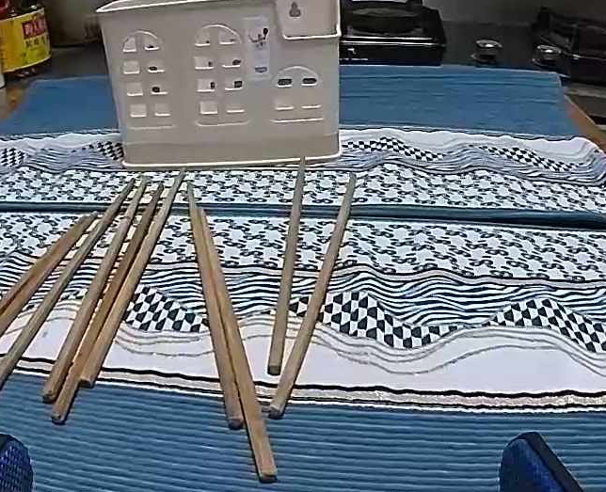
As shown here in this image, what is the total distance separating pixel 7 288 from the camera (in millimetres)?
347

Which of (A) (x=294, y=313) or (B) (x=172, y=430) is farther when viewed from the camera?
(A) (x=294, y=313)

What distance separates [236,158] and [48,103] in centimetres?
33.8

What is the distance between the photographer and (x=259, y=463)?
23.4 centimetres

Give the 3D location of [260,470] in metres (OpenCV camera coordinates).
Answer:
(-0.017, 0.095, 0.231)

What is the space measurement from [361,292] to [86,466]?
0.179 metres

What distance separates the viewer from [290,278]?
0.347 metres

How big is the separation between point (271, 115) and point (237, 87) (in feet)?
0.119

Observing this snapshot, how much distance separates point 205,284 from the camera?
340 millimetres

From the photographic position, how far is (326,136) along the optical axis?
1.584ft

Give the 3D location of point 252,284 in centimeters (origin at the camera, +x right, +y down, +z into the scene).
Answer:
(-3.0, 2.3, 34.7)

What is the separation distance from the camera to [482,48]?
87.9 centimetres

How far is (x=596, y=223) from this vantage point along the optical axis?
397mm

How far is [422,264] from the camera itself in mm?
359

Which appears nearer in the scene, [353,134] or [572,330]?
[572,330]

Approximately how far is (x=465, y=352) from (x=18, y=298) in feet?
0.879

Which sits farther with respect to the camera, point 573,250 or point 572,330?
point 573,250
